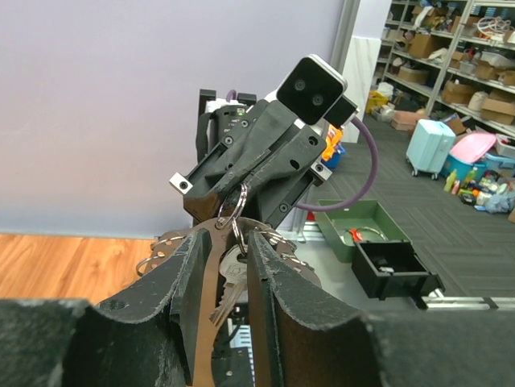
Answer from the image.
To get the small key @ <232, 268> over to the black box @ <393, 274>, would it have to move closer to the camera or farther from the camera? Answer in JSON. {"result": "farther"}
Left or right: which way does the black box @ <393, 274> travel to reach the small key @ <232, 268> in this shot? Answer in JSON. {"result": "left"}
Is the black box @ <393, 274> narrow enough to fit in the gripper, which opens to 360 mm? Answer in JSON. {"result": true}
